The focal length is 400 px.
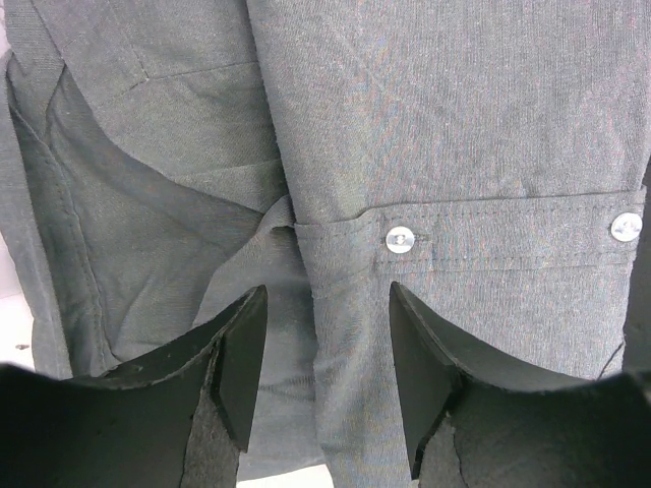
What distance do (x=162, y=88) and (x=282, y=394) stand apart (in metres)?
0.155

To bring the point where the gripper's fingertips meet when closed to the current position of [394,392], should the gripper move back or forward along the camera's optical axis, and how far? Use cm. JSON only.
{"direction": "forward", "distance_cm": 3.2}

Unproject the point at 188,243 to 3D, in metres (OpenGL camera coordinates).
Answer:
(-0.064, 0.001, -0.178)

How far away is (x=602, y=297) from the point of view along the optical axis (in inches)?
6.71

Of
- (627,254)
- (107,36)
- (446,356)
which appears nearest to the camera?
(446,356)

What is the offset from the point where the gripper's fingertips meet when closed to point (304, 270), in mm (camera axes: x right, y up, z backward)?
(-10, 7, -26)

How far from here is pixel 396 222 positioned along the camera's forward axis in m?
0.167

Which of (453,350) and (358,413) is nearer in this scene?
(453,350)

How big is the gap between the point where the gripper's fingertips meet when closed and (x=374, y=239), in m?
0.035

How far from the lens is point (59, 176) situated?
0.163 metres

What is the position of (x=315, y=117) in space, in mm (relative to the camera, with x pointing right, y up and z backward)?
(-6, 49, -153)

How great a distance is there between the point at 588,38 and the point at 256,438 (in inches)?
9.53

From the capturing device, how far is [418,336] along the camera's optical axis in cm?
9.9

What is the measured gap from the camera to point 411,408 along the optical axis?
4.31 inches

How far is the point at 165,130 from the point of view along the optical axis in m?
0.156

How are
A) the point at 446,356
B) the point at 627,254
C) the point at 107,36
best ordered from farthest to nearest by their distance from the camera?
1. the point at 627,254
2. the point at 107,36
3. the point at 446,356

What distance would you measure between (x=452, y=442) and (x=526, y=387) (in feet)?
0.071

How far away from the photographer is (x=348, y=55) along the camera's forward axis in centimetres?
15.0

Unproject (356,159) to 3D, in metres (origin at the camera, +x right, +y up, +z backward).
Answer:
(0.010, 0.035, -0.160)

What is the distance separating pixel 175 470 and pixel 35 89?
15.4 centimetres

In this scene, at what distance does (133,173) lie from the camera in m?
0.161

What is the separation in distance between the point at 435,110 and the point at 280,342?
0.127 metres

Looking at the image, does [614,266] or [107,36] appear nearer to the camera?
[107,36]

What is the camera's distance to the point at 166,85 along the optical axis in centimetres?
15.2

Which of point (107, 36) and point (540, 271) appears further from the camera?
point (540, 271)

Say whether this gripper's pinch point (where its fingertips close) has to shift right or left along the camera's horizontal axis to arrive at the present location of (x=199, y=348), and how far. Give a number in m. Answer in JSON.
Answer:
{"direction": "left", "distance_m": 0.027}

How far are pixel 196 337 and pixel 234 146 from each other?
9.1 cm
